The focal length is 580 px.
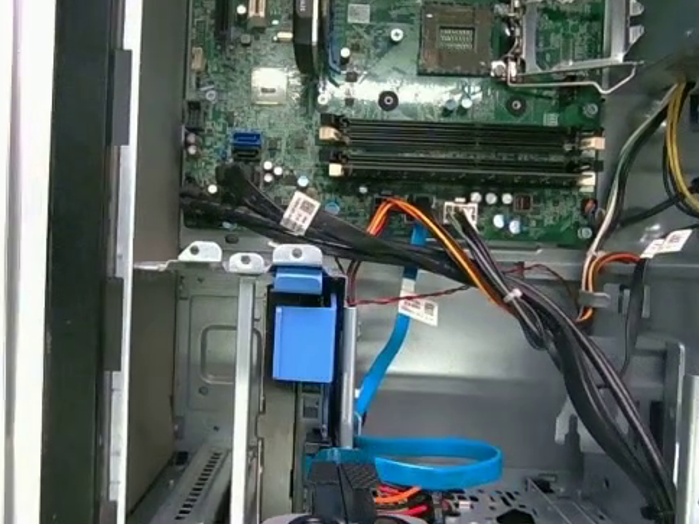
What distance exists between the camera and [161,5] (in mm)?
279

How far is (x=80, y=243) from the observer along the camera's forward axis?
179 mm

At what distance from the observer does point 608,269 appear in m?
0.320

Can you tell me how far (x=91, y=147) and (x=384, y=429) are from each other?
0.827 ft

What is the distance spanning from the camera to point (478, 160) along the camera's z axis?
33.5 cm

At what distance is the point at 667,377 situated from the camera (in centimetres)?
27.4

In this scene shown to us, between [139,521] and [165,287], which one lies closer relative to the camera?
[139,521]

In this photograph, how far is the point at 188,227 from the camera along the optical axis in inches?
13.19

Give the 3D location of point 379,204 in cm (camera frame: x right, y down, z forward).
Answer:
(1.6, -3.2, 31.8)

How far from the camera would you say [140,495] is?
0.863ft

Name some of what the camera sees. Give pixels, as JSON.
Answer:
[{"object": "blue data cable", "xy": [420, 461]}]

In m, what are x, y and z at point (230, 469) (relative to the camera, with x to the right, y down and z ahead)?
(-0.065, 0.113, 0.307)

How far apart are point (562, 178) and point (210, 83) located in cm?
20.9

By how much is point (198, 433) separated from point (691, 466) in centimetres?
26.0

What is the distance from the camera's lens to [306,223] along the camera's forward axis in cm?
27.2

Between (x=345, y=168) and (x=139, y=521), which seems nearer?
(x=139, y=521)

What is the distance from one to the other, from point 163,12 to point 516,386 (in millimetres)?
294
